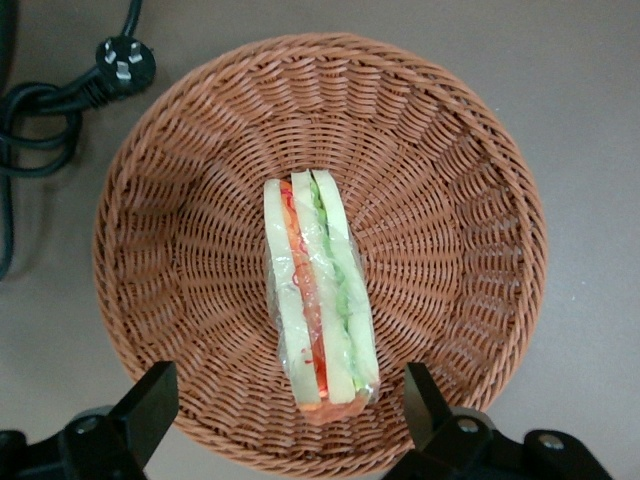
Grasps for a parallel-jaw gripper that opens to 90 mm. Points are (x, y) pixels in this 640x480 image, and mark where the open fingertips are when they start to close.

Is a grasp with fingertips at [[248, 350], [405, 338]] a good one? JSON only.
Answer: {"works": true}

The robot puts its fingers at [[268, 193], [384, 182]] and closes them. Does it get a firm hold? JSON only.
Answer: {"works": false, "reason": "off_balance"}

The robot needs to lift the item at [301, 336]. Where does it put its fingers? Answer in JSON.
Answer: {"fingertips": [[259, 338], [390, 312]]}

